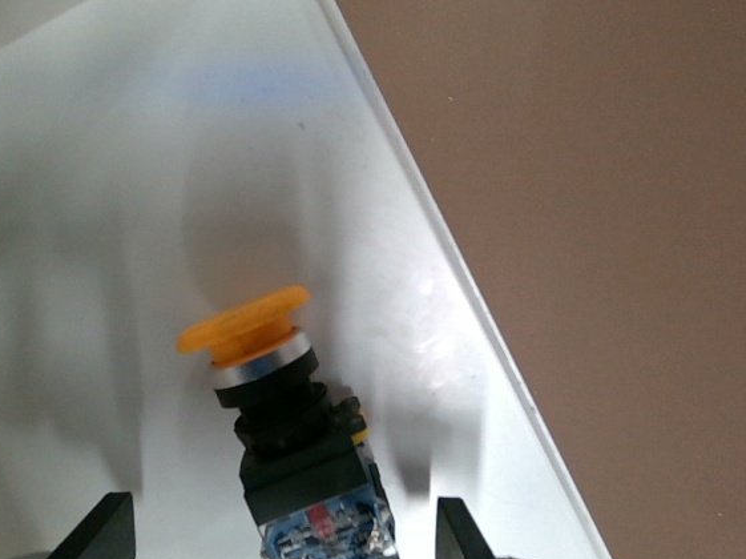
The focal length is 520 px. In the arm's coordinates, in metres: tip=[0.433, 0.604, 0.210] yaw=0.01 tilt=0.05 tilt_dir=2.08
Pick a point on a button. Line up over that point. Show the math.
Button: at (287, 446)
Spot straight below the gripper: (289, 508)
Gap right in the picture ≈ 0.001 m
Gap up in the picture ≈ 0.026 m
Picture right, in the arm's axes = (cos(yaw), sin(yaw)) = (cos(0.01), sin(0.01)) = (1.000, 0.010)
Picture up, in the arm's axes = (-sin(yaw), cos(yaw)) = (-0.010, 1.000)
Move = gap right × picture right + gap up × picture up = 0.001 × (1.000, 0.010) + 0.026 × (-0.010, 1.000) = (0.001, 0.026) m
Goal = tip + move = (0.433, 0.604) + (0.001, 0.026) = (0.434, 0.630) m
Distance to move = √(0.001² + 0.026²) = 0.026 m
Lined up before the move (within 0.02 m)? 0.026 ≥ 0.02, so no
